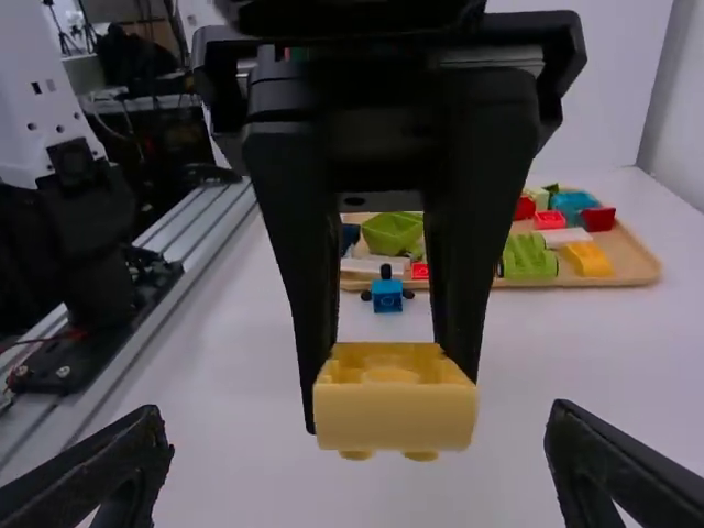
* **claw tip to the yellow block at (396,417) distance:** 15 millimeters
